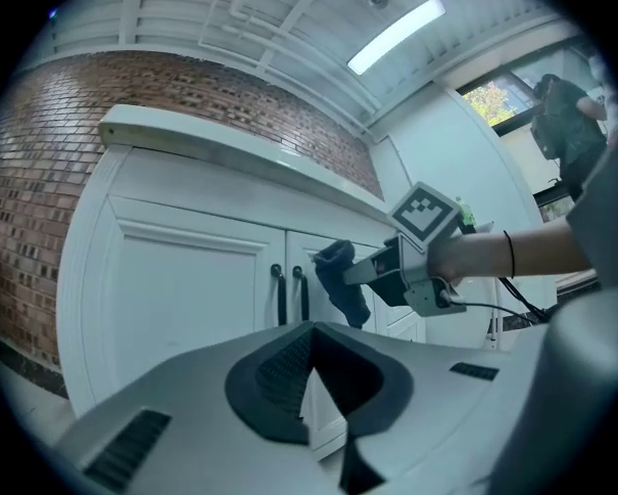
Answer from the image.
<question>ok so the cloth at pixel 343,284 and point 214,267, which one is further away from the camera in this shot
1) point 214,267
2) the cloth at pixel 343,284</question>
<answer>2</answer>
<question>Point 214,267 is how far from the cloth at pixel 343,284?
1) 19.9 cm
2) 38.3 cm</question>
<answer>1</answer>
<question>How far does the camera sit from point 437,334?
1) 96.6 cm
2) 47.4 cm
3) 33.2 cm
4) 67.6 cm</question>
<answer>4</answer>
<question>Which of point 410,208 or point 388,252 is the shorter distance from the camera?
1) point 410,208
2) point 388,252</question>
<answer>1</answer>
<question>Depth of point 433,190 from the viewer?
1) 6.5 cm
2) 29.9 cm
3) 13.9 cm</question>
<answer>3</answer>
